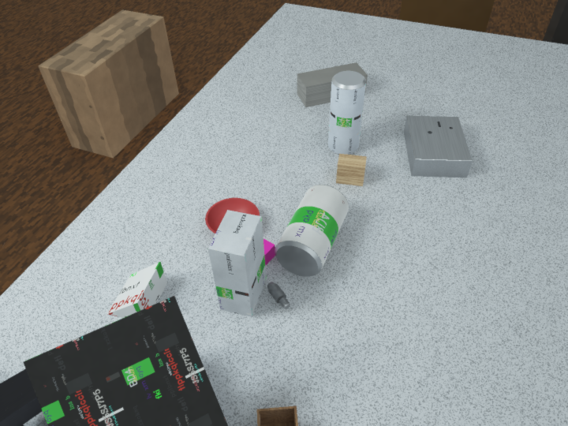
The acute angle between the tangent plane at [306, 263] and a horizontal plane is 90 degrees.
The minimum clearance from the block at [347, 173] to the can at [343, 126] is 4 centimeters.
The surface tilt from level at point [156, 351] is 38 degrees.
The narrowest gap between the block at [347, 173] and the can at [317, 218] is 8 centimeters.
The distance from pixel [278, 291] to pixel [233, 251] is 12 centimeters.
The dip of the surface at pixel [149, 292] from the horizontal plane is 89 degrees.
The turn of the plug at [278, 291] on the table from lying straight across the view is 57 degrees.
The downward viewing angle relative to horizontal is 46 degrees.
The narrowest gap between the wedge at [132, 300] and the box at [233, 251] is 8 centimeters.
